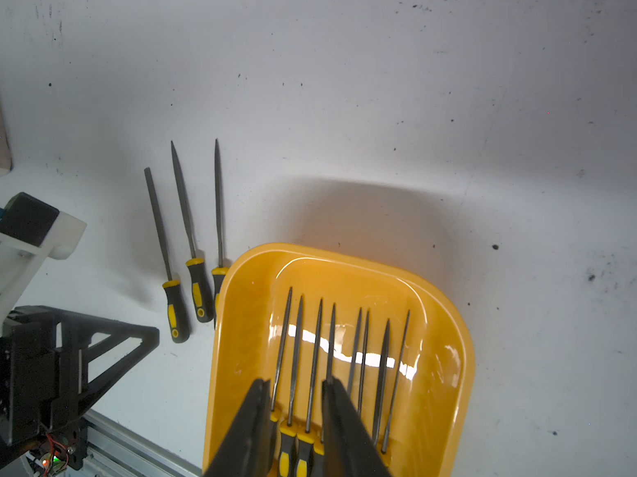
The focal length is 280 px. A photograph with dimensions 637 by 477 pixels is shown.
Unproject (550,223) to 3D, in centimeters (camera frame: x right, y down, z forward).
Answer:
(15.5, -0.9, 20.4)

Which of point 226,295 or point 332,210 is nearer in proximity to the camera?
point 226,295

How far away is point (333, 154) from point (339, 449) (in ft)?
0.659

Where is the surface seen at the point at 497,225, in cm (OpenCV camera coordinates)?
(12.6, -0.9, 21.2)

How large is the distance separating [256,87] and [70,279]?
331 mm

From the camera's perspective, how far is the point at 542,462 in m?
0.221

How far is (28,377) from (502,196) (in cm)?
34.3

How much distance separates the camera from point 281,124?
241mm

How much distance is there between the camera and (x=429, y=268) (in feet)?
0.738

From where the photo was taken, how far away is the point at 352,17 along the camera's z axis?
22.0cm

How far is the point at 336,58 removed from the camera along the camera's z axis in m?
0.226

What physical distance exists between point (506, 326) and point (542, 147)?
11.8 cm

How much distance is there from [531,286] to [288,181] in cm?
19.5

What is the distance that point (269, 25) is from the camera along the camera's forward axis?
0.236m

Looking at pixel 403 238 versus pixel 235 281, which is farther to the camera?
pixel 403 238

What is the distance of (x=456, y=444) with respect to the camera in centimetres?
17.0

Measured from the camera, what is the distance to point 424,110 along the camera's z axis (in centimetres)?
21.5

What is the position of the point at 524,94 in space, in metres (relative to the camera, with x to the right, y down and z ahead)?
(0.136, -0.091, 0.201)

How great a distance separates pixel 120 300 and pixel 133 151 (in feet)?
0.541

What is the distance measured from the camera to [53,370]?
176 millimetres
